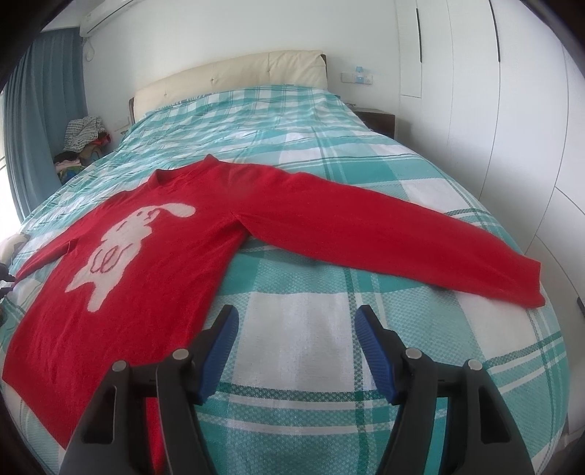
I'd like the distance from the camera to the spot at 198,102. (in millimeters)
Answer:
1202
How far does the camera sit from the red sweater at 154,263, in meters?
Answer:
0.206
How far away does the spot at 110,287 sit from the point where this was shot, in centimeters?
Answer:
18.2
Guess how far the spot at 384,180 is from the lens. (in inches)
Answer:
11.2
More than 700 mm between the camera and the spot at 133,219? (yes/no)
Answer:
No
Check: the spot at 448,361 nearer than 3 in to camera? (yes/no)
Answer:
No
